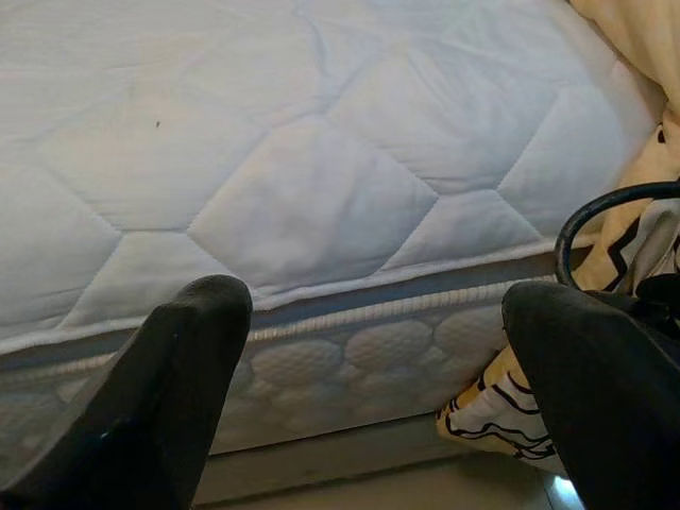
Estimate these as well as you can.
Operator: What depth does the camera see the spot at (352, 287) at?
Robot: 28 cm.
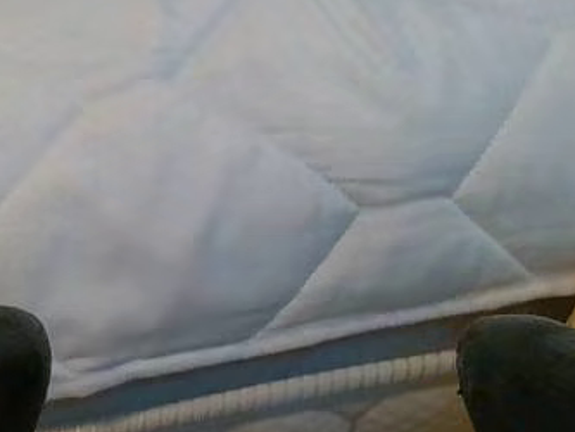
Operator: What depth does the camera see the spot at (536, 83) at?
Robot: 30 cm.
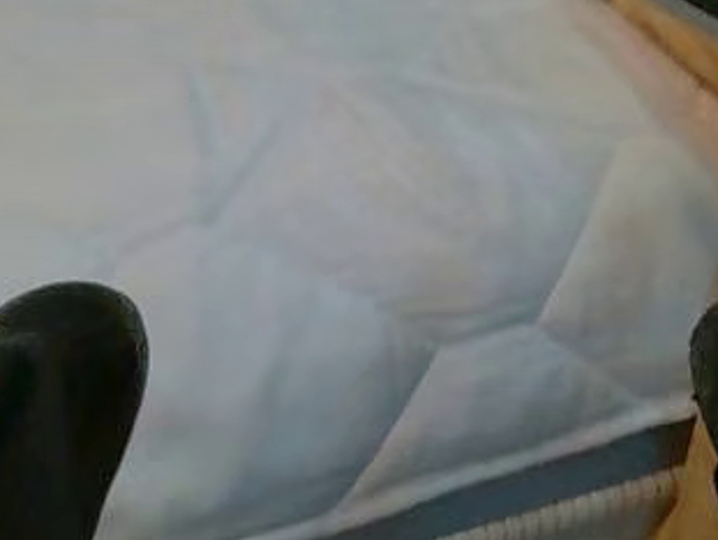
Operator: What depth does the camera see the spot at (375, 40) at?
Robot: 42 cm.
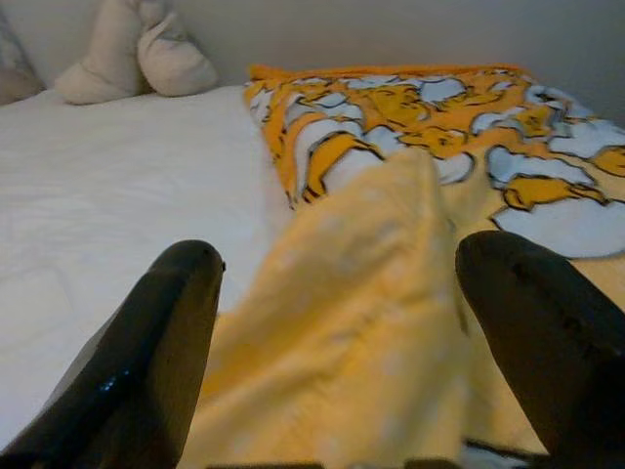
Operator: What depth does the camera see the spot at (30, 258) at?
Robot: 46 cm.
